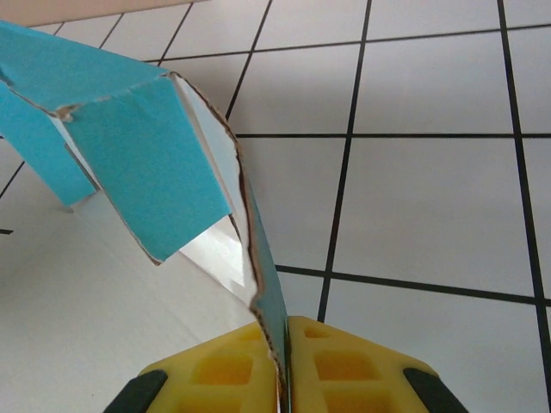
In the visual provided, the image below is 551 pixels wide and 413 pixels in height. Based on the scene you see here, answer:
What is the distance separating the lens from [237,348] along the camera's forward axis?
2.83 inches

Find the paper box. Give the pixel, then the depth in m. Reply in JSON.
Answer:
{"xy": [145, 163], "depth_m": 0.068}

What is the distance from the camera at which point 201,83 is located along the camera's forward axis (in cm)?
30.6

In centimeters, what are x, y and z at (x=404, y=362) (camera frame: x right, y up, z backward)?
(2.5, -2.9, -6.4)

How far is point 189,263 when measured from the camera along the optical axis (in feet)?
0.709

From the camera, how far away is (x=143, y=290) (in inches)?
8.46

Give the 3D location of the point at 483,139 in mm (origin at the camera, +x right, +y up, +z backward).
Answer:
(127, 43, -206)

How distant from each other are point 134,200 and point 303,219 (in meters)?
0.149

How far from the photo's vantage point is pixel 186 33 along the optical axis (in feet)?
1.165

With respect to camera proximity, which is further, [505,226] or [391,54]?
[391,54]

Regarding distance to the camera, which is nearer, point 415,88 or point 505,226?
point 505,226

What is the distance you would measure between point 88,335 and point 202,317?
3.02 inches

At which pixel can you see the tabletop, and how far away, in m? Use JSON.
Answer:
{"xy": [421, 206], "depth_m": 0.195}

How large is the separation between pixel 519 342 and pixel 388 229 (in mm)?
79

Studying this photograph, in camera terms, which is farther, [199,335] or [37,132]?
[37,132]

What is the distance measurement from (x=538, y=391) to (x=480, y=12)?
0.859ft

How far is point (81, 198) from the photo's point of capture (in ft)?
0.880

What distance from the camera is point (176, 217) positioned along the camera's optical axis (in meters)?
0.076

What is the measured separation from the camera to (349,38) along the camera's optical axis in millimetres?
284
